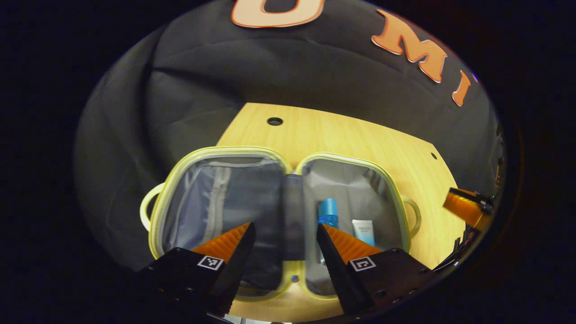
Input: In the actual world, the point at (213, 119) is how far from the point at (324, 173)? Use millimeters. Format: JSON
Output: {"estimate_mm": 555}
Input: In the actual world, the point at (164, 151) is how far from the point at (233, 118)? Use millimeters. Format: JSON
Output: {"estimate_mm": 417}
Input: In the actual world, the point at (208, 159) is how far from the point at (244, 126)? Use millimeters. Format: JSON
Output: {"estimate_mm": 236}
